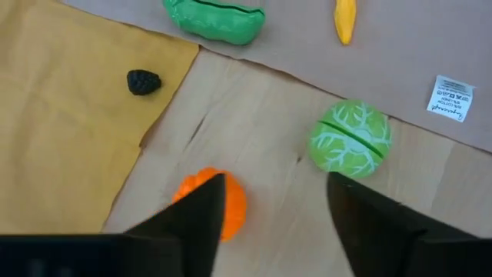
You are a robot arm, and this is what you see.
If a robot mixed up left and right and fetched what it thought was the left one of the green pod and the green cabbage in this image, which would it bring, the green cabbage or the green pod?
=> the green cabbage
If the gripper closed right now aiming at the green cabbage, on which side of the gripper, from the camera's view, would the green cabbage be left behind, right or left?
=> right
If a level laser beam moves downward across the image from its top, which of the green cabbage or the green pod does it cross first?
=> the green pod
